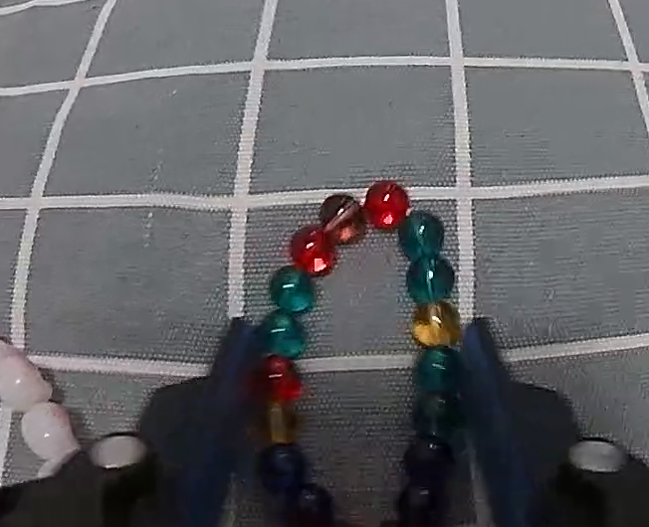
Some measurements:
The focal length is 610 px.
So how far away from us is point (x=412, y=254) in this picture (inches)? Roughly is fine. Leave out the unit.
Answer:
5
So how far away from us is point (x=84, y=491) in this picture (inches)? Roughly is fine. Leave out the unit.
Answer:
3
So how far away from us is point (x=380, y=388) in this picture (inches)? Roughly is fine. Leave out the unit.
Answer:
5
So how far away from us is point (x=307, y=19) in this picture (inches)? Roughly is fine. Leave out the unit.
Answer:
6
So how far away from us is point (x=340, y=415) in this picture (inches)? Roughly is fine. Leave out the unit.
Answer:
4
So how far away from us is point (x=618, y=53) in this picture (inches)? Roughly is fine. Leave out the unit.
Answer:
6
